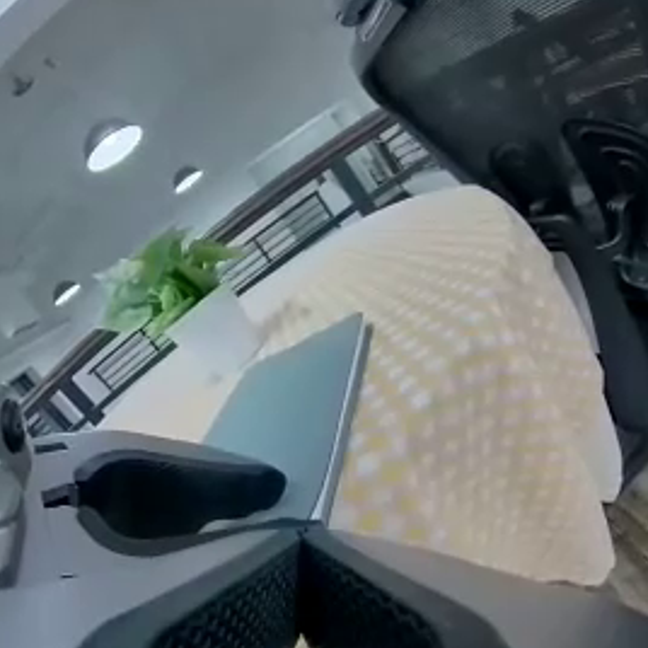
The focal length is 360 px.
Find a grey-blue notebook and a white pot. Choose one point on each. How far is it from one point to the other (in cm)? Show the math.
Grey-blue notebook: pixel (286, 417), depth: about 23.9 cm
White pot: pixel (216, 332), depth: about 43.2 cm
Offset across the image: about 11.4 cm
Depth offset = 43.2 - 23.9 = 19.3 cm
Straight-line distance = sqrt(offset across the image^2 + depth offset^2) = sqrt(11.4^2 + 19.3^2) = 22.4 cm
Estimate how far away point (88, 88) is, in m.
2.681
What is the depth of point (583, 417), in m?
0.280
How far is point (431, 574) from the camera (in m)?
0.075
